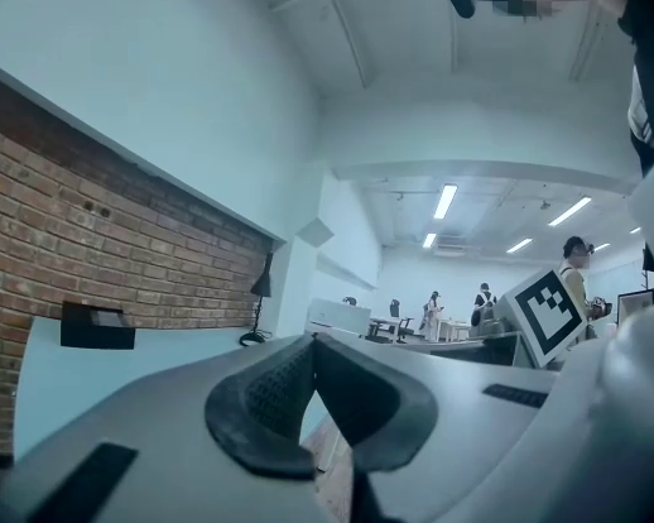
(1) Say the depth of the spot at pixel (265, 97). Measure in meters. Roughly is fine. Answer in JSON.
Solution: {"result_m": 0.9}
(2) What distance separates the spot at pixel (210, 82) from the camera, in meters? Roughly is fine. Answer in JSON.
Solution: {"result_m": 0.6}
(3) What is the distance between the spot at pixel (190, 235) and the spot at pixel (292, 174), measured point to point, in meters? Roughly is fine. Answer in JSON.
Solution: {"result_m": 0.9}
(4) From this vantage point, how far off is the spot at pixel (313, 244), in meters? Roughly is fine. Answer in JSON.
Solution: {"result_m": 1.6}
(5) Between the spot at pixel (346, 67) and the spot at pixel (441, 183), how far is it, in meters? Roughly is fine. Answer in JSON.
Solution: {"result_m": 2.3}
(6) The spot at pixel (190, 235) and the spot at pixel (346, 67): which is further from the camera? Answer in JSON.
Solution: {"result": "spot at pixel (346, 67)"}
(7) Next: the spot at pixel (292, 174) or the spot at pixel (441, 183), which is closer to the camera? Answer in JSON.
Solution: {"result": "spot at pixel (292, 174)"}
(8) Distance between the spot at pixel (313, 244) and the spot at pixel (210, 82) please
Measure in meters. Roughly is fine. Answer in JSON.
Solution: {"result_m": 1.3}
